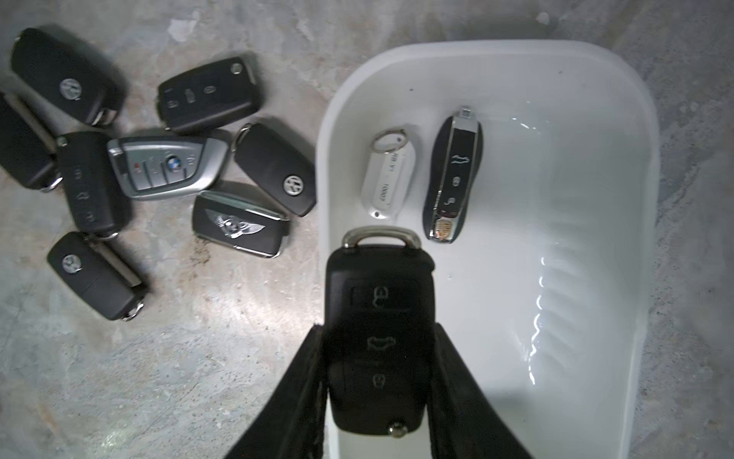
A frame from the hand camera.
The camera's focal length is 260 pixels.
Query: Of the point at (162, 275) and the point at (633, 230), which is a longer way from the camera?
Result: the point at (162, 275)
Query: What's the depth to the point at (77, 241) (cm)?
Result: approximately 18.0 cm
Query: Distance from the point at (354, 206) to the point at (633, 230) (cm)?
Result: approximately 16.7 cm
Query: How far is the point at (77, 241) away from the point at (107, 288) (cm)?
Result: approximately 3.7 cm
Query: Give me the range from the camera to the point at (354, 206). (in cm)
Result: approximately 19.5 cm
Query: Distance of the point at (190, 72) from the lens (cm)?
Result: approximately 17.7 cm
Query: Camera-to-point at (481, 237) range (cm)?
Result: approximately 20.1 cm
